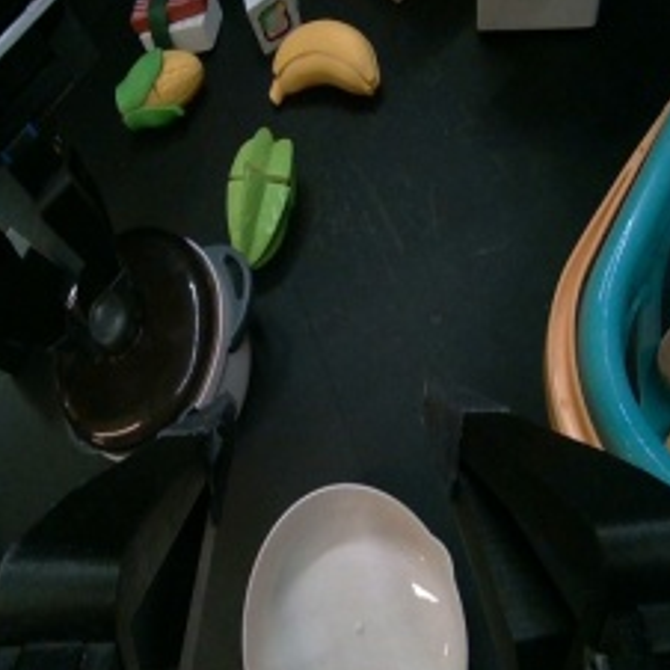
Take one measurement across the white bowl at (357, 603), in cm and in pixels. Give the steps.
Physical size ≈ 11.1 cm
Edge pixels: (244, 607), (460, 607)
Apparent size = 460 − 244 = 216 px
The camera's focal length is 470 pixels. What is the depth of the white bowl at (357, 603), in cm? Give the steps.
Distance = focal length × physical size / apparent size = 470 × 11.1 / 216 = 24.2 cm
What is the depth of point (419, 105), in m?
0.31
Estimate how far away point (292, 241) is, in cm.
32.2
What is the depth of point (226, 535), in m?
0.29
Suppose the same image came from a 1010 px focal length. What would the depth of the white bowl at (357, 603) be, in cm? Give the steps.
Distance = focal length × physical size / apparent size = 1010 × 11.1 / 216 = 51.9 cm
